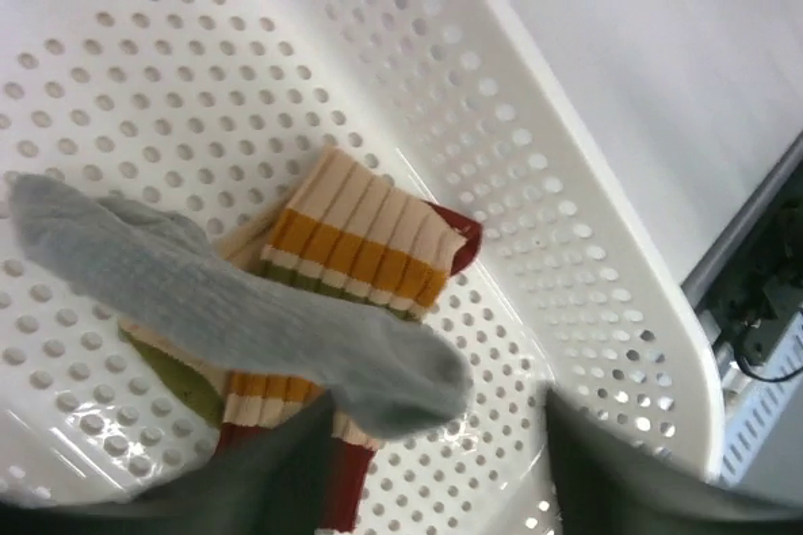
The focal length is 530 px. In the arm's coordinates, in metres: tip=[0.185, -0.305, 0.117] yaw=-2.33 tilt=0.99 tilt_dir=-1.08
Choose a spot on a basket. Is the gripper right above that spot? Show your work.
Basket: at (610, 283)
Going straight down, the gripper lands at: (376, 382)
Error right in the image ~ 0.108 m
Error up in the image ~ 0.040 m
Image right, in the arm's axes = (cos(yaw), sin(yaw)) = (cos(-2.33), sin(-2.33)) = (-0.688, -0.725)
Image up, in the arm's axes = (-sin(yaw), cos(yaw)) = (0.725, -0.688)
Move = error right * image right + error up * image up = 0.108 * (-0.688, -0.725) + 0.040 * (0.725, -0.688) = (-0.045, -0.106) m
Goal = tip + move = (0.185, -0.305) + (-0.045, -0.106) = (0.140, -0.411) m
Length of the move = sqrt((-0.045)**2 + (-0.106)**2) = 0.115 m
Lined up (within 0.02 m)? 0.115 >= 0.02, so no
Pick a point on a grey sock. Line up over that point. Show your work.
Grey sock: at (230, 318)
Going straight down, the gripper lands at: (376, 382)
Error right in the image ~ -0.050 m
Error up in the image ~ 0.023 m
Image right, in the arm's axes = (cos(yaw), sin(yaw)) = (cos(-2.33), sin(-2.33)) = (-0.688, -0.725)
Image up, in the arm's axes = (-sin(yaw), cos(yaw)) = (0.725, -0.688)
Move = error right * image right + error up * image up = -0.050 * (-0.688, -0.725) + 0.023 * (0.725, -0.688) = (0.051, 0.020) m
Goal = tip + move = (0.185, -0.305) + (0.051, 0.020) = (0.236, -0.285) m
Length of the move = sqrt(0.051**2 + 0.020**2) = 0.055 m
Already lined up (within 0.02 m)? 0.055 >= 0.02, so no
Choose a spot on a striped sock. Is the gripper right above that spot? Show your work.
Striped sock: at (360, 236)
Going straight down, the gripper lands at: (376, 382)
Error right in the image ~ 0.001 m
Error up in the image ~ 0.059 m
Image right, in the arm's axes = (cos(yaw), sin(yaw)) = (cos(-2.33), sin(-2.33)) = (-0.688, -0.725)
Image up, in the arm's axes = (-sin(yaw), cos(yaw)) = (0.725, -0.688)
Move = error right * image right + error up * image up = 0.001 * (-0.688, -0.725) + 0.059 * (0.725, -0.688) = (0.042, -0.041) m
Goal = tip + move = (0.185, -0.305) + (0.042, -0.041) = (0.227, -0.346) m
Length of the move = sqrt(0.042**2 + (-0.041)**2) = 0.059 m
Lined up (within 0.02 m)? 0.059 >= 0.02, so no
